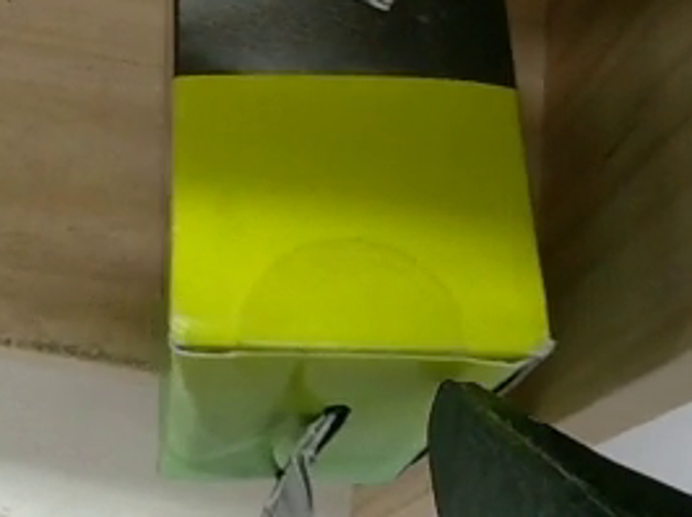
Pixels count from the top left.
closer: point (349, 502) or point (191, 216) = point (191, 216)
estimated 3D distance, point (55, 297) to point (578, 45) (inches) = 6
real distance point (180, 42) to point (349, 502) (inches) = 13
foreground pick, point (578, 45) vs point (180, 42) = point (180, 42)
